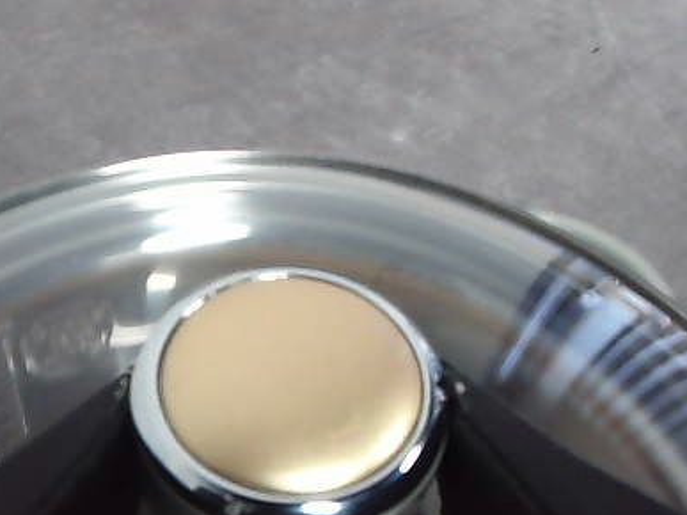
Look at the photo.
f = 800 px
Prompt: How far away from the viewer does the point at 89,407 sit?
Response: 4.4 in

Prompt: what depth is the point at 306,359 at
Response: 4.2 in

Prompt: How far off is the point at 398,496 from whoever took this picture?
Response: 3.8 in

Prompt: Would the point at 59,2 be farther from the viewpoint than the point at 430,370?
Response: yep

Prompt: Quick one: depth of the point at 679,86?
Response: 22.0 in

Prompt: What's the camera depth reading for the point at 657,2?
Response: 25.1 in

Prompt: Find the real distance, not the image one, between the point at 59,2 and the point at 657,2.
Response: 17.7 in

